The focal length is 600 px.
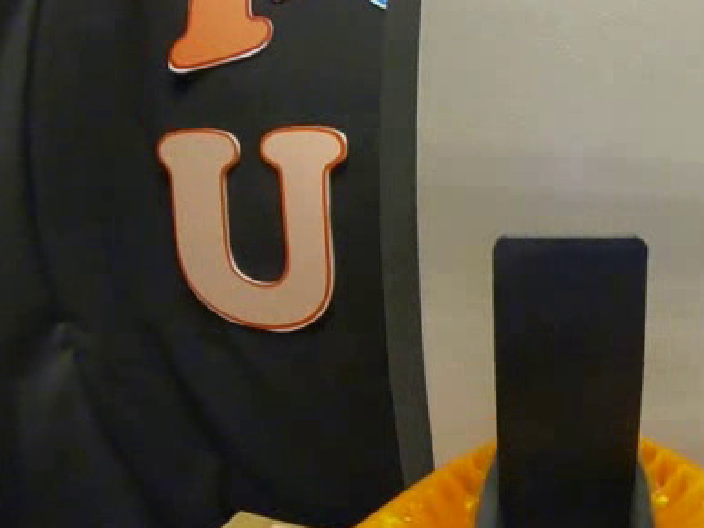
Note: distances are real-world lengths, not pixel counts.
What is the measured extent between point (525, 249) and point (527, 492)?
65 mm

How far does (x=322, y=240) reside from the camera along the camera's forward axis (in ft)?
2.429

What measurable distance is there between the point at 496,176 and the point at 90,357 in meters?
0.912

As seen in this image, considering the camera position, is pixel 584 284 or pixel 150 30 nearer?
pixel 584 284

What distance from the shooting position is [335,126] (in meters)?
0.716

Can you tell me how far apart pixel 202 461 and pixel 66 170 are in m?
0.550

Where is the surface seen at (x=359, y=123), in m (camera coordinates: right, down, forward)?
(0.003, -0.190, 0.702)

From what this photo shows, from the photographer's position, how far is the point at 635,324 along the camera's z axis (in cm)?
11.2

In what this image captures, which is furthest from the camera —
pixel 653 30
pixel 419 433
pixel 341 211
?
pixel 341 211

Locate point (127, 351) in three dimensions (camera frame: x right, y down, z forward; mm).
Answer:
(-370, 163, 908)

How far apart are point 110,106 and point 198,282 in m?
0.338

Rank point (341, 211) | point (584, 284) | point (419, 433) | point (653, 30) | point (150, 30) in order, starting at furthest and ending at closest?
point (150, 30)
point (341, 211)
point (419, 433)
point (653, 30)
point (584, 284)

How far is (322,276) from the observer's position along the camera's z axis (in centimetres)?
74.9

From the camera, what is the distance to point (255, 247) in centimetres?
78.4

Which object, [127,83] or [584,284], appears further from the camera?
[127,83]

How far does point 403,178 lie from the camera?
0.169 metres

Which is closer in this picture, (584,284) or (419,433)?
(584,284)

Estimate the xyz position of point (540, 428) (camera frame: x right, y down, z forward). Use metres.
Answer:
(0.038, 0.042, 0.122)

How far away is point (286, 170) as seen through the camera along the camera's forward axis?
0.746 meters

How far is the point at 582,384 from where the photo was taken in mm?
117

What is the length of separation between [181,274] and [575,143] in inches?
30.02

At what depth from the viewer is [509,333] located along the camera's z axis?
0.120 m

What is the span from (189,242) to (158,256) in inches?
2.72
